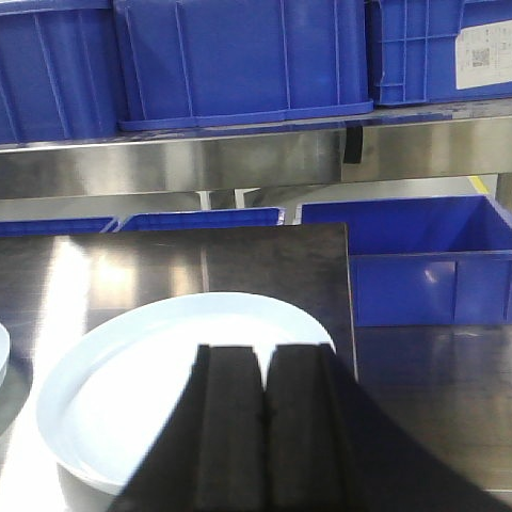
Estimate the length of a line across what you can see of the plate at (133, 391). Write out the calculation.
True size ≈ 16.6 cm
Opposite edges: (52, 448), (269, 297)
Apparent size = √((269 - 52)² + (448 - 297)²) = 264 px
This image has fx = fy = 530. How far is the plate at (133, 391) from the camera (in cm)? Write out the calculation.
Distance from the camera = focal length × true size / apparent size = 530 × 16.6 / 264 = 33.3 cm
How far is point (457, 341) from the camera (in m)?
1.101
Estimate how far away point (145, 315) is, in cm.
37.6
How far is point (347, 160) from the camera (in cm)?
52.7
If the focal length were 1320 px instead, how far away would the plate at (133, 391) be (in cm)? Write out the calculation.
Distance from the camera = focal length × true size / apparent size = 1320 × 16.6 / 264 = 83.0 cm
